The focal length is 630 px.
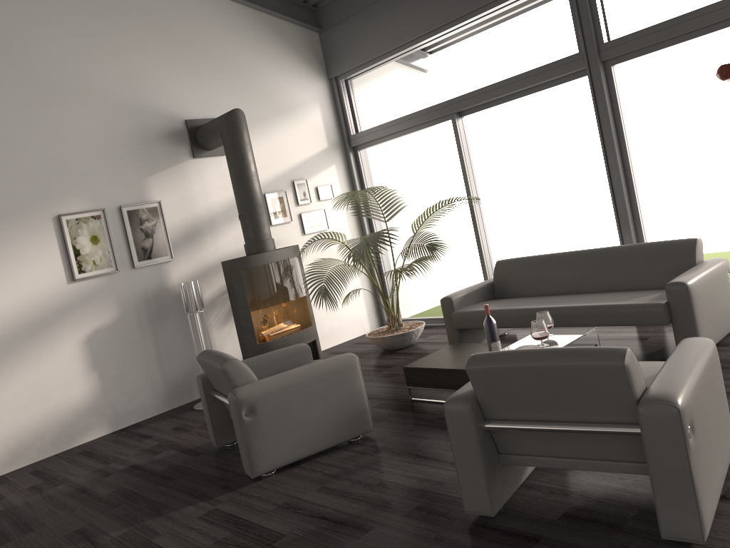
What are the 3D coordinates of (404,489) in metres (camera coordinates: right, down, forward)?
(0.20, 1.19, 3.13)

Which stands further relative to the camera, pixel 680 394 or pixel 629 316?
pixel 629 316

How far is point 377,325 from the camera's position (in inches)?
304

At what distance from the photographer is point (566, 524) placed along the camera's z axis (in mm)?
2517

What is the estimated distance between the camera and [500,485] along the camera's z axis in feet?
8.85

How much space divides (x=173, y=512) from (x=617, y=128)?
4423 mm

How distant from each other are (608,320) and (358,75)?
4.39 meters

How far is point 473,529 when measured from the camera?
8.60ft

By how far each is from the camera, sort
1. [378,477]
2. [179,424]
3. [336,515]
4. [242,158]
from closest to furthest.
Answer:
1. [336,515]
2. [378,477]
3. [179,424]
4. [242,158]

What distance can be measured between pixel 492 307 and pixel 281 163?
9.96 ft

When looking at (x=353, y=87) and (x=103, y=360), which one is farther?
(x=353, y=87)

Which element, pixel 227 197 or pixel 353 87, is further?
pixel 353 87

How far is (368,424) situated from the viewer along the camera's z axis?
3975 mm

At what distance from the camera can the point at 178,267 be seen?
19.8 ft

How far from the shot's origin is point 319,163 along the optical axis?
24.2 feet

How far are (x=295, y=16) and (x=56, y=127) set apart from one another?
123 inches

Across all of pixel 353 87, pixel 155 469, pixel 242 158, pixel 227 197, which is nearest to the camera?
pixel 155 469

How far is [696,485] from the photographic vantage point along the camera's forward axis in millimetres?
2153

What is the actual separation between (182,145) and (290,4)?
2.31 metres

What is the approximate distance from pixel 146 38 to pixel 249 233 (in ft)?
7.02

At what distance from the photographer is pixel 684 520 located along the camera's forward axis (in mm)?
2168

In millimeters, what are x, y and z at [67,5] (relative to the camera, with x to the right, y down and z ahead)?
(-2640, -2164, 5604)

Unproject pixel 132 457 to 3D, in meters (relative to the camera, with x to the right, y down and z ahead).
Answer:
(-1.70, 1.52, 4.62)
